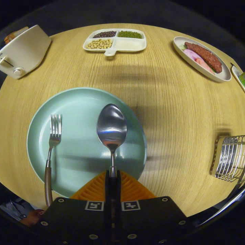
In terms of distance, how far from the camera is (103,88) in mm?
209

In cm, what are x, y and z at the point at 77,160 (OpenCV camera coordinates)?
(-7.8, 7.7, 17.4)

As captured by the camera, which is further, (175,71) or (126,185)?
(175,71)

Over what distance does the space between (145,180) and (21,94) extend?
1.320 feet

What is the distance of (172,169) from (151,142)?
7.2 cm

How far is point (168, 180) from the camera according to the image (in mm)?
169

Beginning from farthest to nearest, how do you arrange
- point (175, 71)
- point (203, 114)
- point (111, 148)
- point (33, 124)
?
point (175, 71), point (203, 114), point (33, 124), point (111, 148)

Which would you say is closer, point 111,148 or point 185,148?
point 111,148

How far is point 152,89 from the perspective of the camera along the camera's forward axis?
0.672 ft

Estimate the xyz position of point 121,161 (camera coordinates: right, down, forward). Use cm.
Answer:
(-0.1, 7.1, 17.0)

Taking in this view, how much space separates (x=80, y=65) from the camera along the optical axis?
0.744ft

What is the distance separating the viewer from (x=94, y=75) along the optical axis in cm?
21.7

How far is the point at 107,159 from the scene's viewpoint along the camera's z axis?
173 mm

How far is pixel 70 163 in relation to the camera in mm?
173

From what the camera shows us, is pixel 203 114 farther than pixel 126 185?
Yes

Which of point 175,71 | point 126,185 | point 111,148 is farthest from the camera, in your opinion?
point 175,71

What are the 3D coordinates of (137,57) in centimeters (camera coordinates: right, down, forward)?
(3.9, -17.8, 22.5)

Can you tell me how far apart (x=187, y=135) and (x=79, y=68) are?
11.24 inches

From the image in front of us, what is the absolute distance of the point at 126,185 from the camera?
9.6cm

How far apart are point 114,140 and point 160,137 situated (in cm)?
8.9

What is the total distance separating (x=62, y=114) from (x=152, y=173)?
204 millimetres

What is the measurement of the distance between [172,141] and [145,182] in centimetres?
9.7

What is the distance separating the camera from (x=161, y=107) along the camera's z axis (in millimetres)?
197
